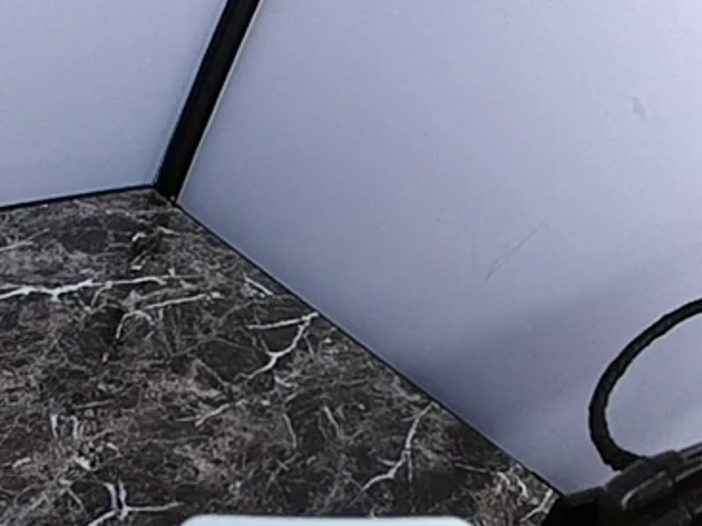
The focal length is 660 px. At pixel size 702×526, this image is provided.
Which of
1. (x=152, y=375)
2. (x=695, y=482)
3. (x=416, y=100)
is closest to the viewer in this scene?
(x=695, y=482)

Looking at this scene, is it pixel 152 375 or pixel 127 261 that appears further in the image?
pixel 127 261

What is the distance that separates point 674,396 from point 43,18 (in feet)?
2.619

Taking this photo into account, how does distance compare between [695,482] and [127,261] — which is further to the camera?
[127,261]

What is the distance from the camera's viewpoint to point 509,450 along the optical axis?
0.780m

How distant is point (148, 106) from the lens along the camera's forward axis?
32.40 inches

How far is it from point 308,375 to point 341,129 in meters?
0.324

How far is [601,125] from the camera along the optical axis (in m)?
0.669

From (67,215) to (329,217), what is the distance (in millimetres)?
328

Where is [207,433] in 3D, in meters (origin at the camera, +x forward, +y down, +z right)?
(0.523, 0.141, -0.119)

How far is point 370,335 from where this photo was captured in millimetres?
844

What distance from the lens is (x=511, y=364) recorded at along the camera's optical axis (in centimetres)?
76.1

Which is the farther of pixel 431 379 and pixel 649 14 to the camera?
pixel 431 379

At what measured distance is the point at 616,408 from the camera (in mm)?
709

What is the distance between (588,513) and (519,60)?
63.5 centimetres

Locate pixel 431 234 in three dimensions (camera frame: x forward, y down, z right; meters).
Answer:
(0.784, -0.035, 0.096)

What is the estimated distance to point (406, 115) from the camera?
0.774m

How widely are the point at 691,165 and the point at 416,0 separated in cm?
36.7

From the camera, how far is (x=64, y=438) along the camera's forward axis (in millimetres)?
442

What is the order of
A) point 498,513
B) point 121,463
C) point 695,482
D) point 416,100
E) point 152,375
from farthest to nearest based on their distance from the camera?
point 416,100, point 498,513, point 152,375, point 121,463, point 695,482

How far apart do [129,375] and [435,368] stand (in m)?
0.403

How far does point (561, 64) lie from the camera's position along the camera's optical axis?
26.69 inches

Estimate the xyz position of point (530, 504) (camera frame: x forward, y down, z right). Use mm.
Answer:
(643, 251, 192)
